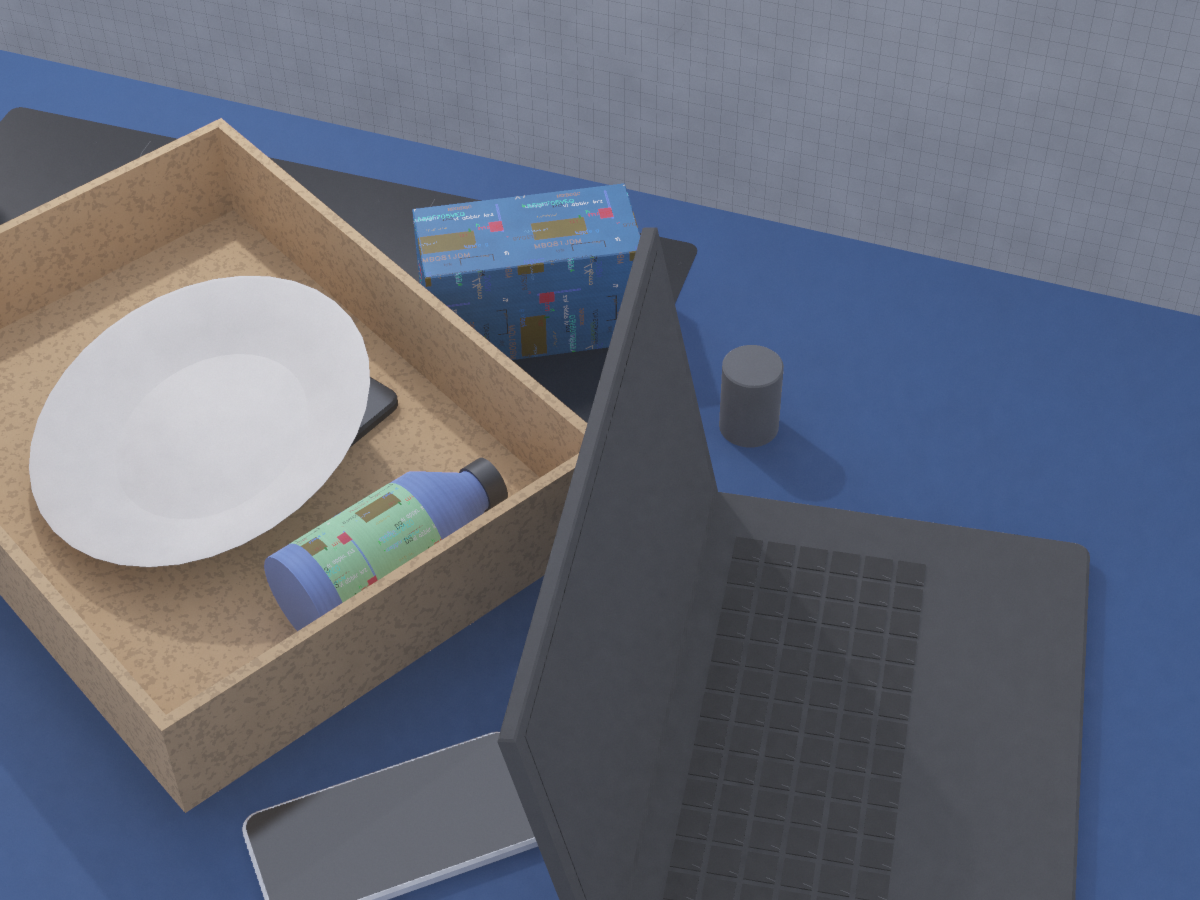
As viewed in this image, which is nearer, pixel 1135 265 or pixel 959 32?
pixel 959 32

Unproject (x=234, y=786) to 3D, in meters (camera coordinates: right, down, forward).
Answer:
(-0.196, 0.180, 1.068)

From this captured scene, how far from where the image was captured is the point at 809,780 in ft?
3.453

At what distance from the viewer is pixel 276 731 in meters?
1.070

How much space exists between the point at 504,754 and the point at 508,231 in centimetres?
49.1

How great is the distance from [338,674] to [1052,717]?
1.271ft

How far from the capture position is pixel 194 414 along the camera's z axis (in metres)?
1.224

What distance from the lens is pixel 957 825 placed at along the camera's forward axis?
1.034 meters

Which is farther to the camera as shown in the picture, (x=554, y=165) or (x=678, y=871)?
(x=554, y=165)

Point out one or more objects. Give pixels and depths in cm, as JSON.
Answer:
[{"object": "phone", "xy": [392, 828], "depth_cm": 103.9}, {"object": "cylinder", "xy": [750, 395], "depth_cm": 120.0}]

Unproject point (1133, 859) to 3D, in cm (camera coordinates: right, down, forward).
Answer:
(27.7, 21.2, 103.3)

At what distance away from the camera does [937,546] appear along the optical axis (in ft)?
3.817

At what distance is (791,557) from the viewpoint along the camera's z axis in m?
1.157

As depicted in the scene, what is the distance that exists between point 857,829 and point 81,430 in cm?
53.4

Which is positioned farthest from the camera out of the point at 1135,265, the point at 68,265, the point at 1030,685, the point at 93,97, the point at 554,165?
the point at 554,165

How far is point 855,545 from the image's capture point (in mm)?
1164

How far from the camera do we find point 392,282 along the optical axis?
1240 millimetres

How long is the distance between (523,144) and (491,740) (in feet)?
2.731
